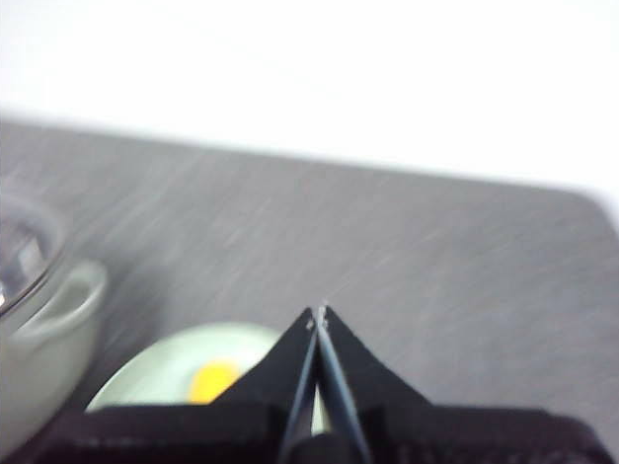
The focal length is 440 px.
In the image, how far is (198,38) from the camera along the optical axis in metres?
0.75

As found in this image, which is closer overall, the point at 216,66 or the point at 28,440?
the point at 28,440

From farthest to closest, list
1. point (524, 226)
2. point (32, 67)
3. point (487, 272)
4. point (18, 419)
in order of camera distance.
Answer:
1. point (32, 67)
2. point (524, 226)
3. point (487, 272)
4. point (18, 419)

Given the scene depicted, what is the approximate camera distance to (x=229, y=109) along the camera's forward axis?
0.81 metres

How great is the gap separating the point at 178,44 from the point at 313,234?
418 millimetres

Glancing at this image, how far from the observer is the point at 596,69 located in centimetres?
63.8

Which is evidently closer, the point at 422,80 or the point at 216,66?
the point at 422,80

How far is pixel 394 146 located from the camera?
2.565 feet

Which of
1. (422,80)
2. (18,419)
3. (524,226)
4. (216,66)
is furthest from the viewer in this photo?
(216,66)

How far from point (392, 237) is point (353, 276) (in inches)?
4.12

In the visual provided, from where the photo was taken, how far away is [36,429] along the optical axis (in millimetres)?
353

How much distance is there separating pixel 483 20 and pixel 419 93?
5.31 inches

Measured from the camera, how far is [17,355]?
317 mm

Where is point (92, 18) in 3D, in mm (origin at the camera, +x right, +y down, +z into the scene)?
(-371, -366, 772)

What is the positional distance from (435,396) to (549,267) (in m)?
0.28

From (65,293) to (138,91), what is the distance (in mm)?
577

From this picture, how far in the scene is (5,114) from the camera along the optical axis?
922 millimetres

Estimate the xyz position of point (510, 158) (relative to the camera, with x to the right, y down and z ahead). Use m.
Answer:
(0.339, -0.124, 0.745)

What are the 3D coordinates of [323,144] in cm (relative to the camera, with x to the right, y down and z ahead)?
(2.5, -15.9, 80.9)

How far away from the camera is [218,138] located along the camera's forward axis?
849 mm

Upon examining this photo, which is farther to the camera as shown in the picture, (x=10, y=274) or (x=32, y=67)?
(x=32, y=67)

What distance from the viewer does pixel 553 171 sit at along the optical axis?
739 mm

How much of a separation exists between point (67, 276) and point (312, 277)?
0.27m
